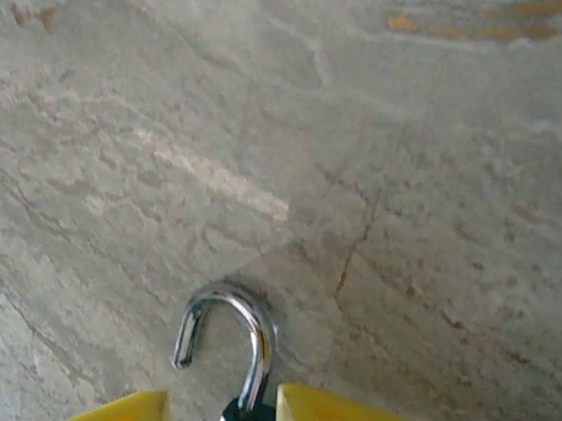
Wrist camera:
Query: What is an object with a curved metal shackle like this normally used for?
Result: It looks like a padlock, which is normally used to lock things shut.
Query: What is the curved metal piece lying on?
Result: A grey, stone-patterned surface
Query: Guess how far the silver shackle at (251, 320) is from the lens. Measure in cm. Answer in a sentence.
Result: In camera coordinates, the silver shackle at (251, 320) has a depth of 10.7 centimetres.
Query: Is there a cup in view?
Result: No, there is no cup in view.
